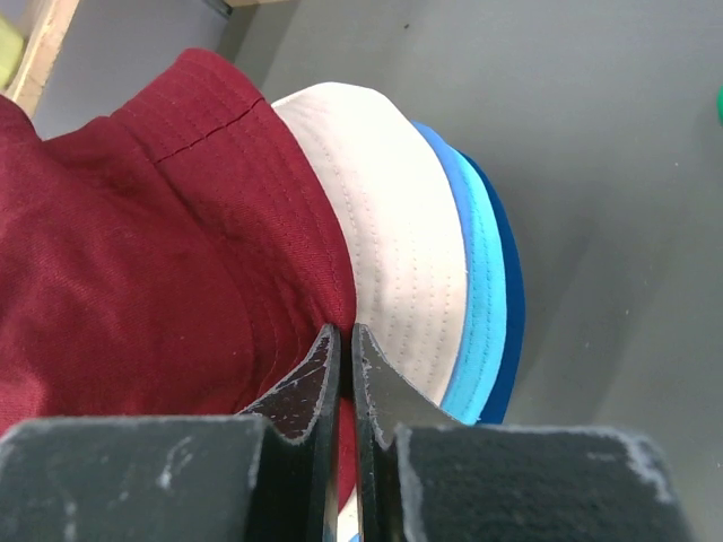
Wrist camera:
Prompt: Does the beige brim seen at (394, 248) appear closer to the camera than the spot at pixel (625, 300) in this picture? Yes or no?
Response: Yes.

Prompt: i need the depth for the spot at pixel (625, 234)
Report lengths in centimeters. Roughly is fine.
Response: Roughly 26cm from the viewpoint.

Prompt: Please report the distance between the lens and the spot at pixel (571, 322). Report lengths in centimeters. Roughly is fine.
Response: Roughly 26cm.

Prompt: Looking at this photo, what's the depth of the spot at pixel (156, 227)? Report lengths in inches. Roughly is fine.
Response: 6in.

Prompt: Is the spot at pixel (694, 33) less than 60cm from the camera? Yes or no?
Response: Yes.

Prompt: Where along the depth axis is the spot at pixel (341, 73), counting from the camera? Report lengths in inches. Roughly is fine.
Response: Close to 18in.

